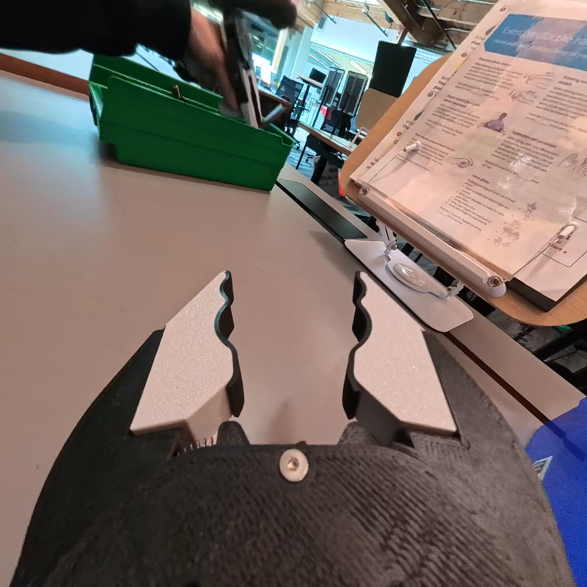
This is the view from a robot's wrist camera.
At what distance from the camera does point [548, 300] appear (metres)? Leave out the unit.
0.25

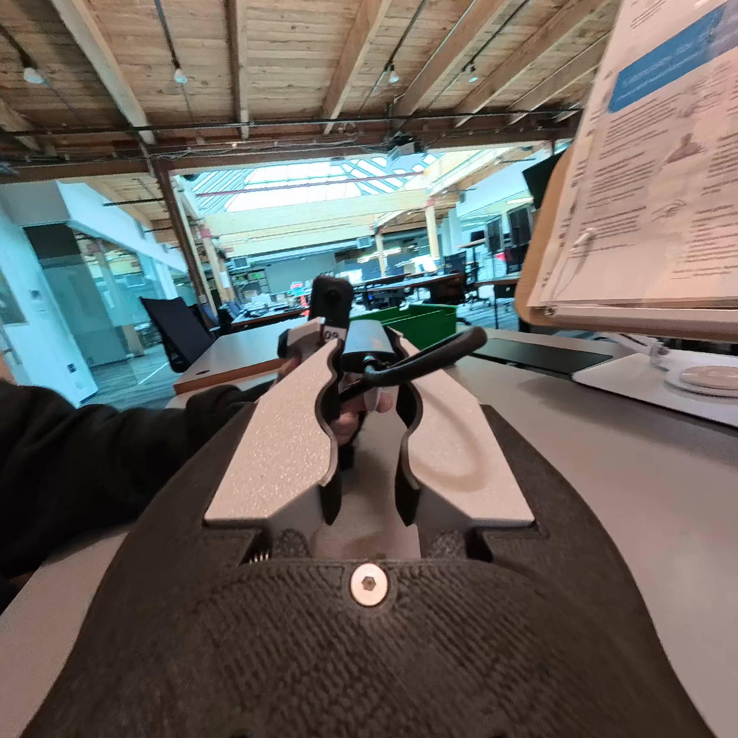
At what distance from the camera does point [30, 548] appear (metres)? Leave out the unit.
0.26

